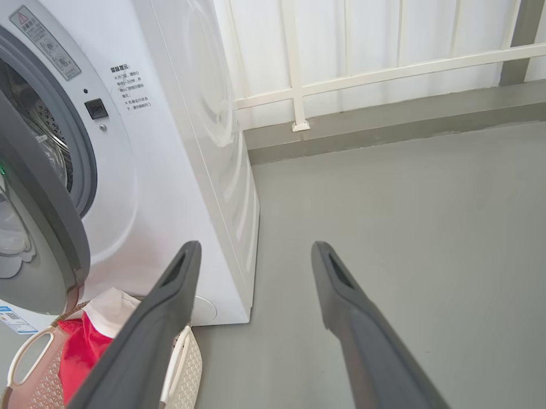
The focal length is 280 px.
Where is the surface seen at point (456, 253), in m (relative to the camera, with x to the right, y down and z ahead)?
(0.411, 0.110, 0.658)

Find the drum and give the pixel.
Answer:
(38, 120)

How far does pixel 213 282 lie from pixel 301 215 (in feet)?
1.436

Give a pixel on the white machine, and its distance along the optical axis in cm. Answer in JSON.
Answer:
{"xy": [168, 171], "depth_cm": 36.8}

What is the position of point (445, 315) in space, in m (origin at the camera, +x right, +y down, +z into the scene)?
(0.320, 0.208, 0.545)

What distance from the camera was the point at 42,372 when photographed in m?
0.453

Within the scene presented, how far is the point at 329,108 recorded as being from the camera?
1.330 metres

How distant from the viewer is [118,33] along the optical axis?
275 mm

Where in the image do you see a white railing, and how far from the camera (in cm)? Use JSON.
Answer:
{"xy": [396, 68], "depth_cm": 115.7}

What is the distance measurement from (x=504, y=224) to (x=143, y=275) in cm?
81.7

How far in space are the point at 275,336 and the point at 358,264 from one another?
0.859 ft

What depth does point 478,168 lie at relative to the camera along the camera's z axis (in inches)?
35.38

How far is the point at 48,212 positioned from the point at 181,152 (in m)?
0.163

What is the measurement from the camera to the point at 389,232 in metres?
0.749

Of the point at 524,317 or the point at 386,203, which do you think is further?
the point at 386,203

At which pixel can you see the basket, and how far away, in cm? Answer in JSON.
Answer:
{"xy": [44, 389], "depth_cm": 44.5}

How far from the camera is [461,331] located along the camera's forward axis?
51.6 centimetres

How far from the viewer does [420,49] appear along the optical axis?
45.67 inches

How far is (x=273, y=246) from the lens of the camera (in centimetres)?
78.3

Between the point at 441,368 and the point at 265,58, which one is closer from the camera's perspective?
the point at 441,368

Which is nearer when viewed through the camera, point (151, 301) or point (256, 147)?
point (151, 301)
